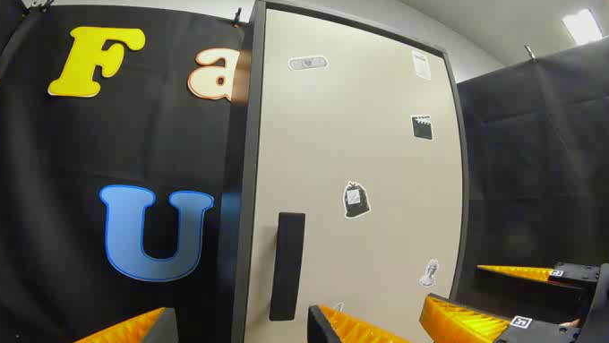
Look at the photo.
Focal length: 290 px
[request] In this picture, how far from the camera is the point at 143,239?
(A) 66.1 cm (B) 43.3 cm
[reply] (A) 66.1 cm
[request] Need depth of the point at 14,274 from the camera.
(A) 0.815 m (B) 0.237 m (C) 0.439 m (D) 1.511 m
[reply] (C) 0.439 m
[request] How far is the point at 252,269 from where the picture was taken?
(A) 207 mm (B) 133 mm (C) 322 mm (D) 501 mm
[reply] (C) 322 mm
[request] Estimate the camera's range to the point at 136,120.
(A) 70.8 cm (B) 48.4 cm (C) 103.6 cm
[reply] (A) 70.8 cm
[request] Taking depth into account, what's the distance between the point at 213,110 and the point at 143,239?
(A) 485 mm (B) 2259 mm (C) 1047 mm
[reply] (A) 485 mm
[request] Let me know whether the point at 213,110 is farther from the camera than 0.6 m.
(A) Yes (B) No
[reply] (A) Yes
